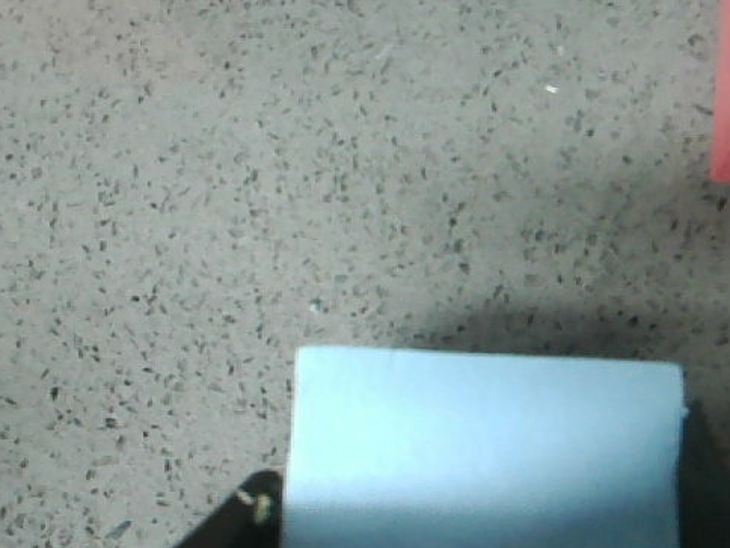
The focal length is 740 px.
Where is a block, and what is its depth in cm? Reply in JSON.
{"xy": [481, 509], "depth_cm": 10.4}
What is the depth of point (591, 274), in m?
0.17
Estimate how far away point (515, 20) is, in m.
0.18
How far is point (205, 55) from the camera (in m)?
0.19
